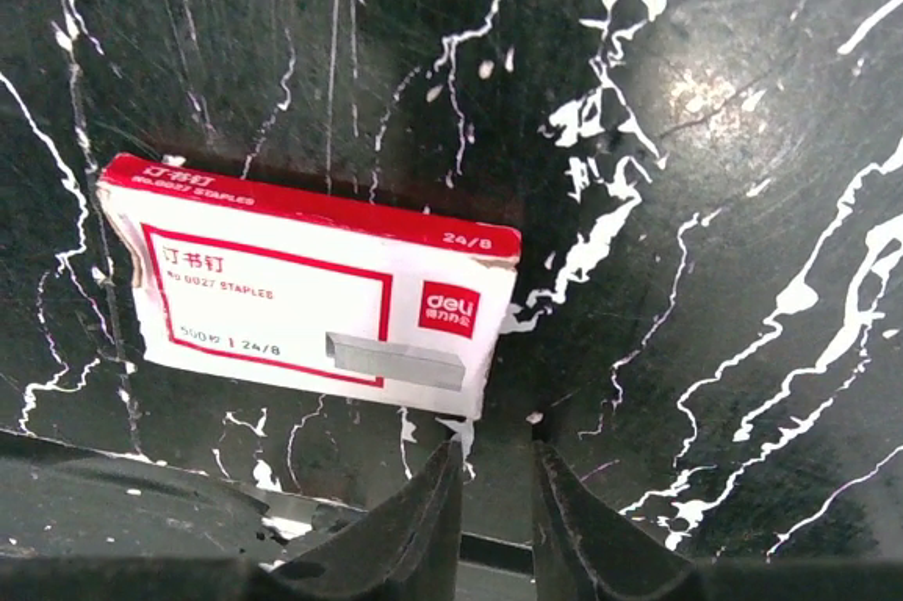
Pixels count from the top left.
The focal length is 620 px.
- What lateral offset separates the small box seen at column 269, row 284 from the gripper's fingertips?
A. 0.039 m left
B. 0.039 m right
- A
